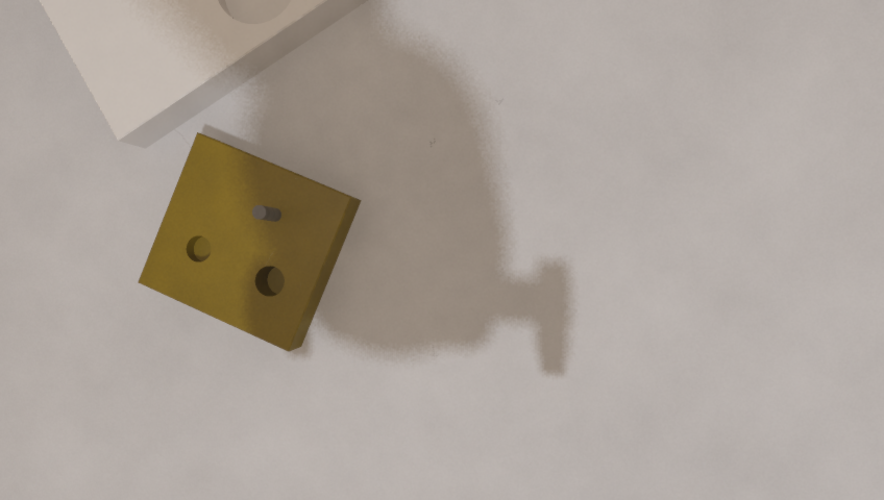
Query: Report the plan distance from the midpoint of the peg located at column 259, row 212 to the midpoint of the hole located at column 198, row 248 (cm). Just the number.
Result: 3
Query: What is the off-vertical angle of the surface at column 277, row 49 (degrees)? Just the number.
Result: 0
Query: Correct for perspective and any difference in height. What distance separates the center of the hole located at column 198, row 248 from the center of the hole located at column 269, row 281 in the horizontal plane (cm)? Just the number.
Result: 3
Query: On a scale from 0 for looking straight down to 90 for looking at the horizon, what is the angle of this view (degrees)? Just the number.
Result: 7
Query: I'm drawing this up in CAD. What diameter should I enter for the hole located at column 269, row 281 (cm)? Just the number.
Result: 1
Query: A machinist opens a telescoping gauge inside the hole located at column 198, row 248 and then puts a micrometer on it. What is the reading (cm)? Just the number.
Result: 1
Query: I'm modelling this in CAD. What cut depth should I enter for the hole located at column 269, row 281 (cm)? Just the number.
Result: 1
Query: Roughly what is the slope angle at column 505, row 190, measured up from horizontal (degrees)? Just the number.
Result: 0
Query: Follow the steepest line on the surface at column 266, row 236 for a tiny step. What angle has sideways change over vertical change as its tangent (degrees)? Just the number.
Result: 90
